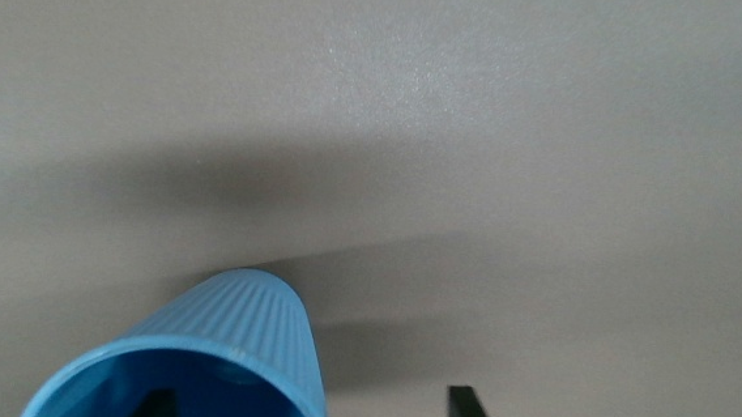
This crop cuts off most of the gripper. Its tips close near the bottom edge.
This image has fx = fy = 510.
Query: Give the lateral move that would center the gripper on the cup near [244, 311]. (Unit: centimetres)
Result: Estimate: 2.0 centimetres to the left.
